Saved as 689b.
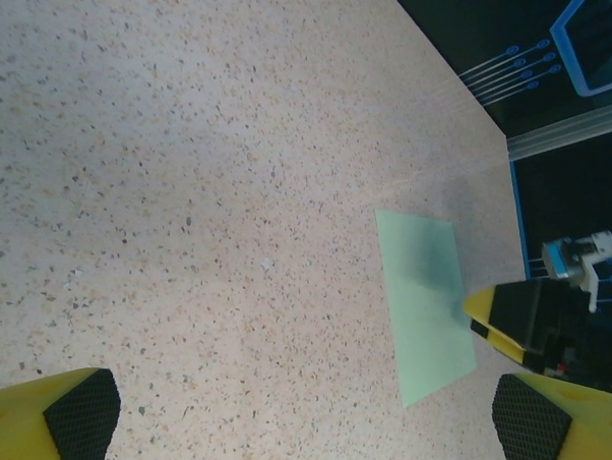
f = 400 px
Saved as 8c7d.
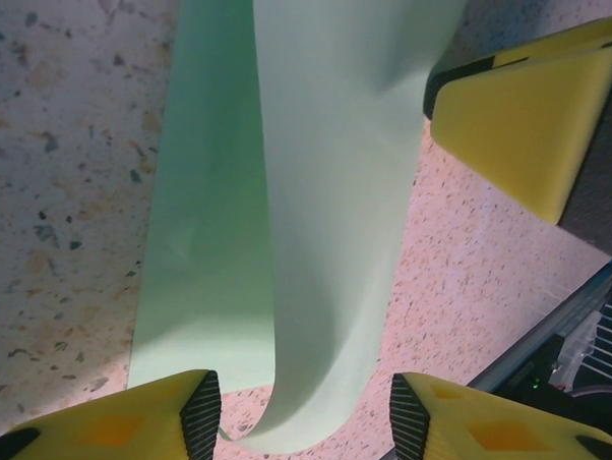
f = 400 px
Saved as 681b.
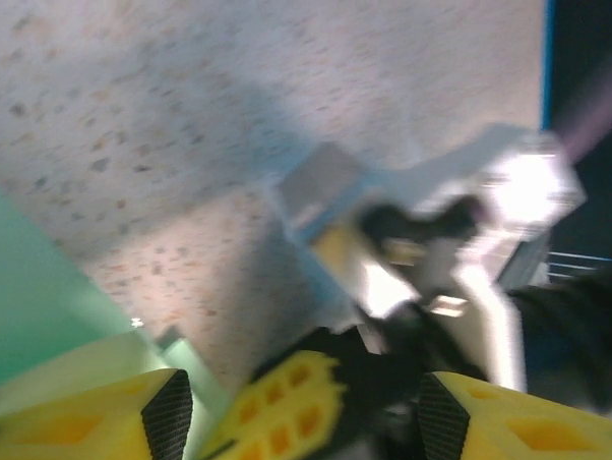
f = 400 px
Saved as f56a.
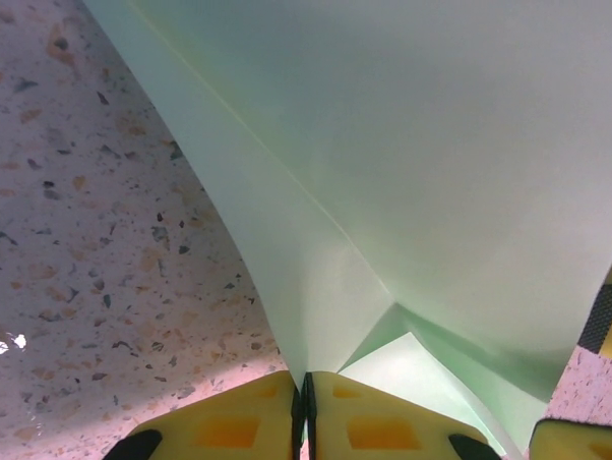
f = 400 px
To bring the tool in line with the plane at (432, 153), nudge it right.
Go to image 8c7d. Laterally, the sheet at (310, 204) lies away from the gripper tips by 1 mm right.
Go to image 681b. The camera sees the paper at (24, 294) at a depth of 97 mm.
